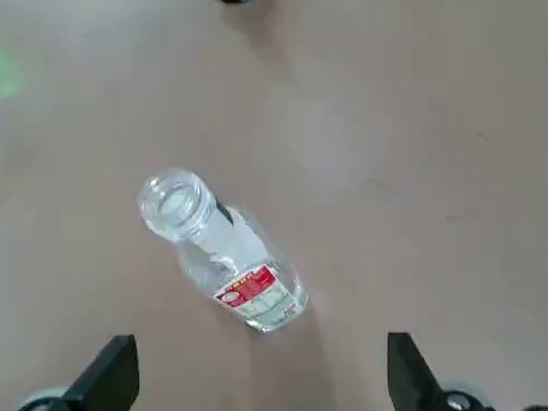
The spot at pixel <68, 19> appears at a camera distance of 33.2 inches.
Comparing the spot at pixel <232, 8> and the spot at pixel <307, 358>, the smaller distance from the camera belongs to the spot at pixel <307, 358>.
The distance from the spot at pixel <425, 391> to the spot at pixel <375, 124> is 15.4 inches.
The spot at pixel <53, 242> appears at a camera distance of 21.4 inches.
